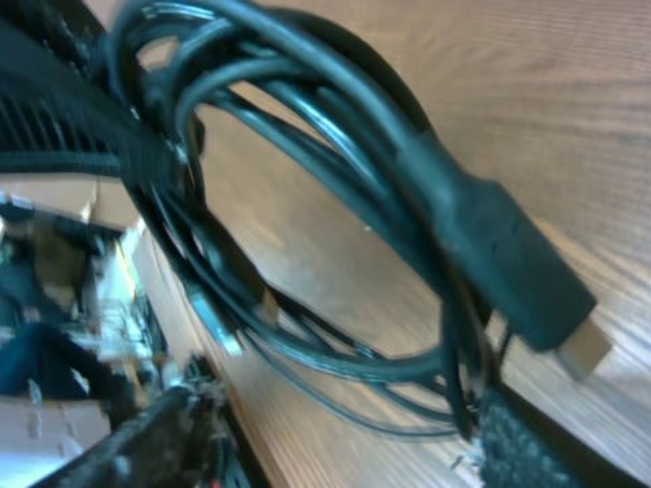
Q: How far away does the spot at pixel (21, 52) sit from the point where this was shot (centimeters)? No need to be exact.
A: ~11 centimeters.
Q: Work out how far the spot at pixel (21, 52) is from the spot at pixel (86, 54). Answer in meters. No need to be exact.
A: ~0.02 meters.
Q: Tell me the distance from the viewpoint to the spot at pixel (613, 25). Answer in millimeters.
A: ~321 millimeters.
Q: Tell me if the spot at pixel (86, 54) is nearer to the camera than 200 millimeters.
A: Yes.
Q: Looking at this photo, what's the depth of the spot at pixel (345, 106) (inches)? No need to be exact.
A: ~3 inches.
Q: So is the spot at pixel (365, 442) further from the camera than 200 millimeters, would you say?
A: Yes.
